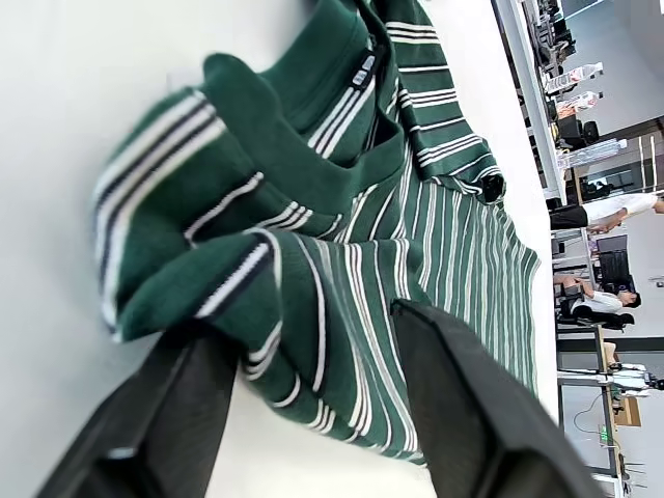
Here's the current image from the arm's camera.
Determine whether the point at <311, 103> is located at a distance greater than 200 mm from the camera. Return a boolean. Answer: False
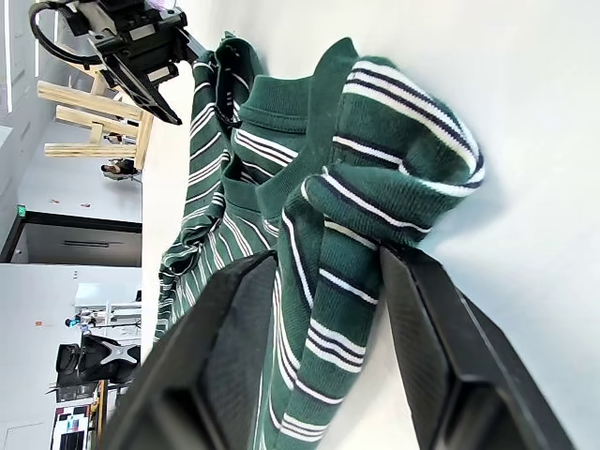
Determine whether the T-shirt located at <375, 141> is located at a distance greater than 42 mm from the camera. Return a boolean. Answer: True
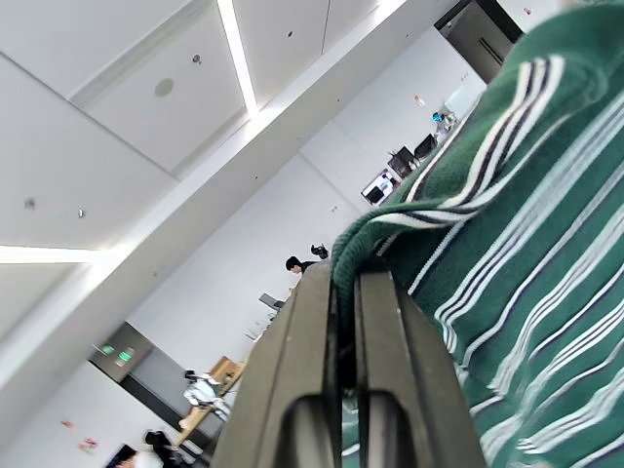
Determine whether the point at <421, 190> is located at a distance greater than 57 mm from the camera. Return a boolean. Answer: True
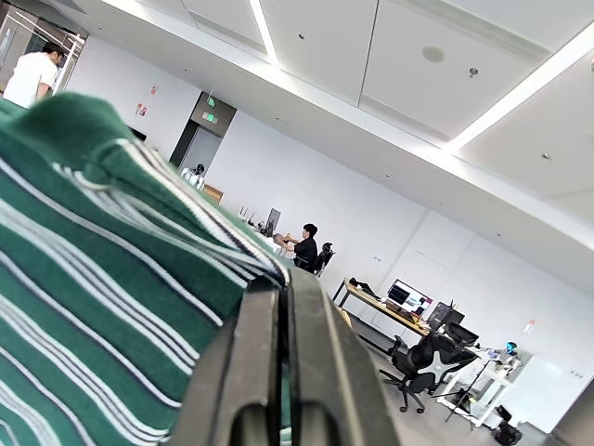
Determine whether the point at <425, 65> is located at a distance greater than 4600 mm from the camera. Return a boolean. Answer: False
